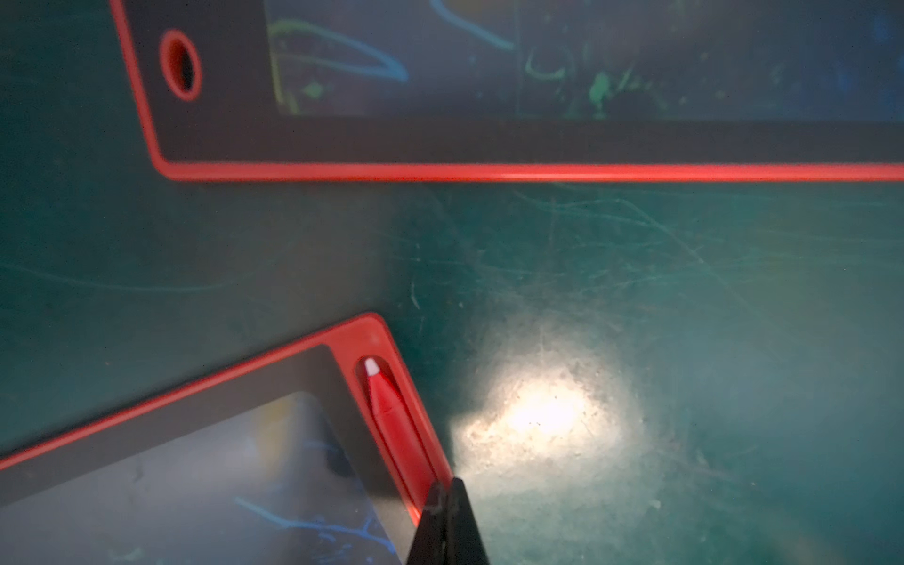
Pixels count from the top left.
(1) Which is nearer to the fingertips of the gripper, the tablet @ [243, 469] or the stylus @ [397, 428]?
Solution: The stylus
